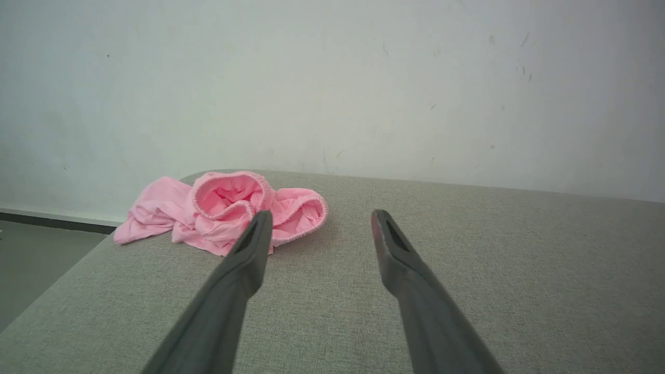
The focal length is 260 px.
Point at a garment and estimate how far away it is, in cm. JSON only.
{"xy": [209, 209], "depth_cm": 30.9}
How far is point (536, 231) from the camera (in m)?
0.35
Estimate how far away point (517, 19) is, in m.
0.46
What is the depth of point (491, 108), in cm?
54.7
